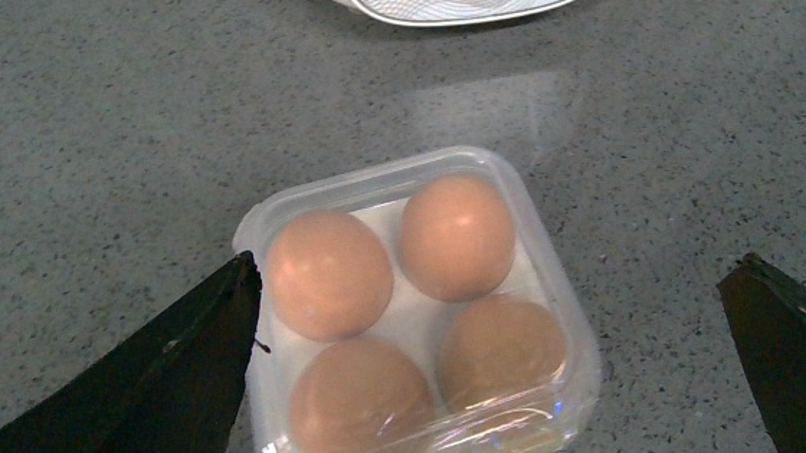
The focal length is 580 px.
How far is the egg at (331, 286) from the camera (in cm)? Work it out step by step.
True size ≈ 4.1 cm
Edge pixels: (313, 210), (344, 337)
Size in the image = sqrt((344 - 313)^2 + (337 - 210)^2) = 131 px
Distance from the camera = focal length * true size / size in the image = 580 * 4.1 / 131 = 18.2 cm
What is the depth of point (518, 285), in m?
0.20
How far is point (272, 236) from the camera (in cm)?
18.1
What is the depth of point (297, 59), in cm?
31.2
